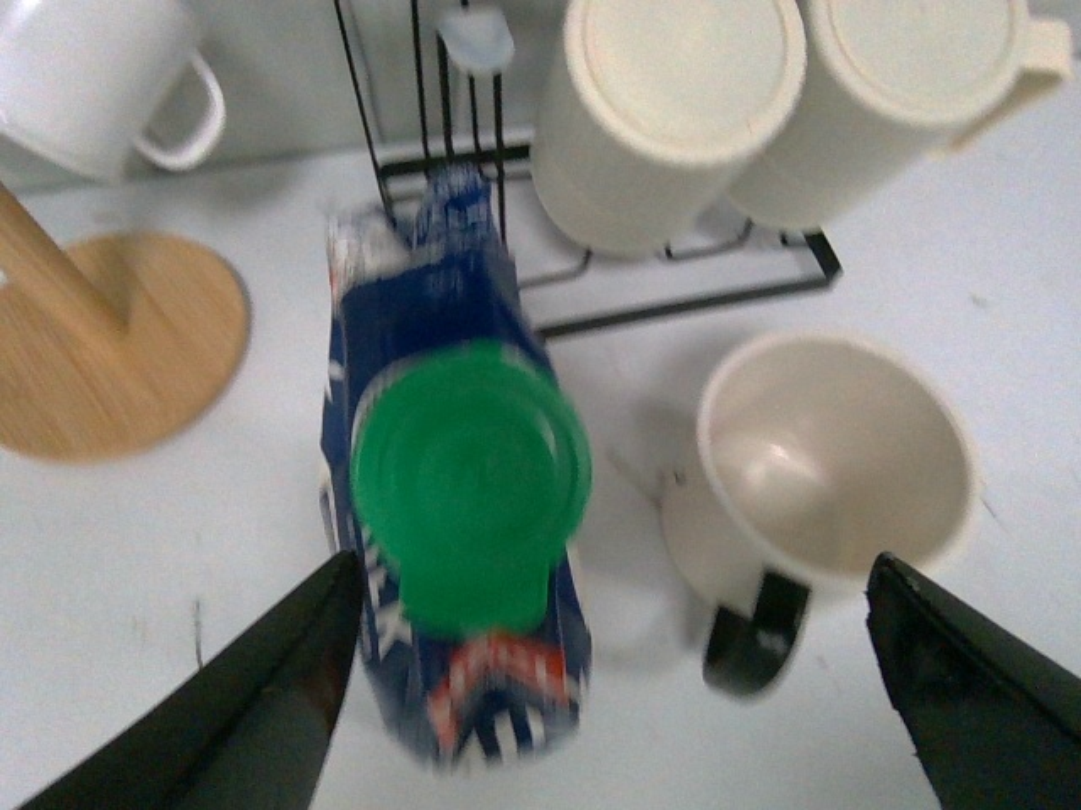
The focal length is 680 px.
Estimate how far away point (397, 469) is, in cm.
7.9
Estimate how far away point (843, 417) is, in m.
0.26
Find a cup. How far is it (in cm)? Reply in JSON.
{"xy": [831, 463], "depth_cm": 29.2}
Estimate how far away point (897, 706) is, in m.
0.09
